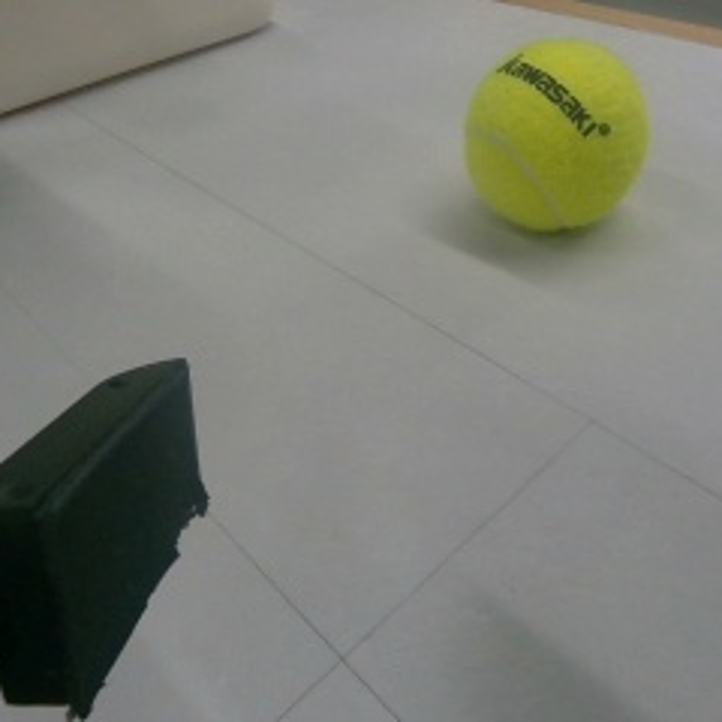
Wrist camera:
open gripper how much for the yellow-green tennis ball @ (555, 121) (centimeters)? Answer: That'd be about 6.1cm.
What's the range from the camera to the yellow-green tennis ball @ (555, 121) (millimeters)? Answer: Estimated at 212mm.
